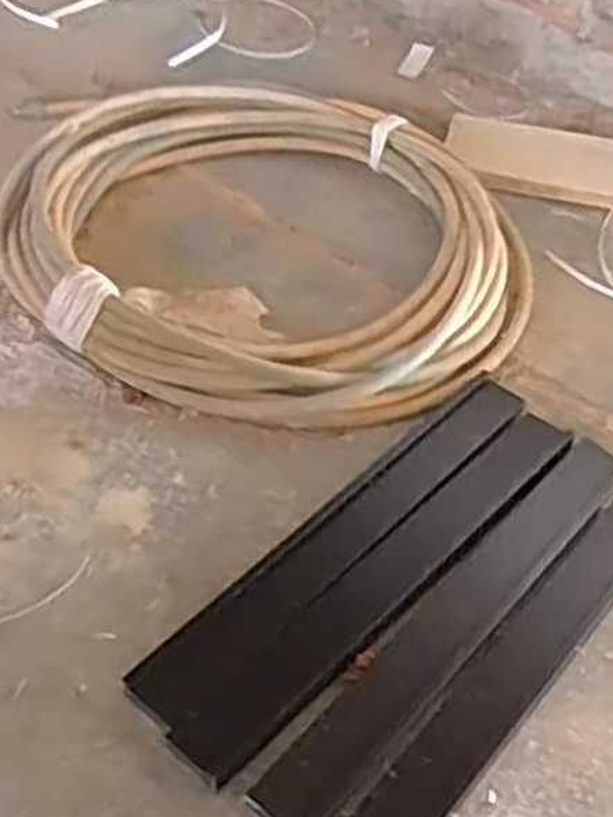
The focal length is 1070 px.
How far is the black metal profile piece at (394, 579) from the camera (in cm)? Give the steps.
Opposite edges: (191, 764), (558, 430)
True span ≈ 34.7 cm
Span in the image = √((558 - 191)² + (764 - 430)²) = 496 px
Distance = focal length · true span / span in the image = 1070 · 34.7 / 496 = 74.9 cm
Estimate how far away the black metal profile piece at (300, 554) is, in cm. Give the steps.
Opposite edges: (140, 707), (505, 390)
True span ≈ 35.0 cm
Span in the image = √((505 - 140)² + (707 - 390)²) = 483 px
Distance = focal length · true span / span in the image = 1070 · 35.0 / 483 = 77.5 cm
